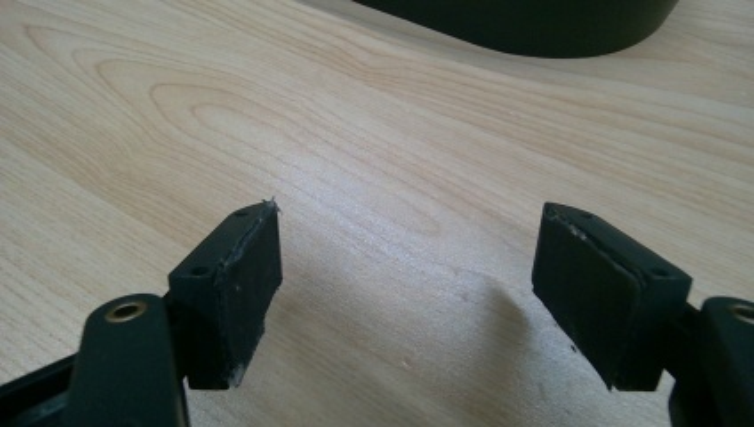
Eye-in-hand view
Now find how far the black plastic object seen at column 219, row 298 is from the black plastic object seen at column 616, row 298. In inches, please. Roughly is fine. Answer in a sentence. In the real scene, the black plastic object seen at column 616, row 298 and the black plastic object seen at column 219, row 298 are separated by 3 inches, point to point.
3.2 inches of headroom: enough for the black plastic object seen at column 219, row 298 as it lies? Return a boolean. true
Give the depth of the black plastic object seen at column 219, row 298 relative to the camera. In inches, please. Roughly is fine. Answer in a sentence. The image puts the black plastic object seen at column 219, row 298 at a depth of 3 inches.
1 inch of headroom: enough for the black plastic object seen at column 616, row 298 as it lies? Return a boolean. false
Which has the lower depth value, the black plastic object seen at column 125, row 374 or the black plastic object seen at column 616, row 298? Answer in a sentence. The black plastic object seen at column 125, row 374 and the black plastic object seen at column 616, row 298 differ in depth, and the closer of them is the black plastic object seen at column 125, row 374.
